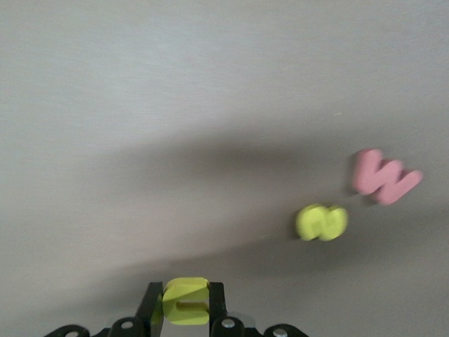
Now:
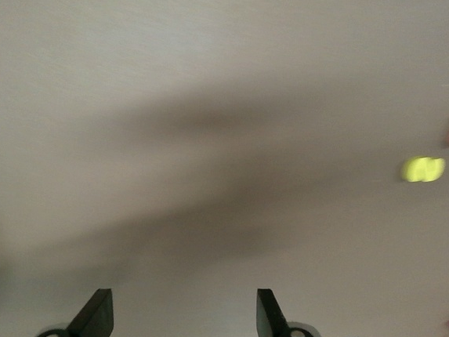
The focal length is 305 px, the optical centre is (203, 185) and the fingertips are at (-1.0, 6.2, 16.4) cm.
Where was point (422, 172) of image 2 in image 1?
[318, 227]
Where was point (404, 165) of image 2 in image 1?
[298, 215]
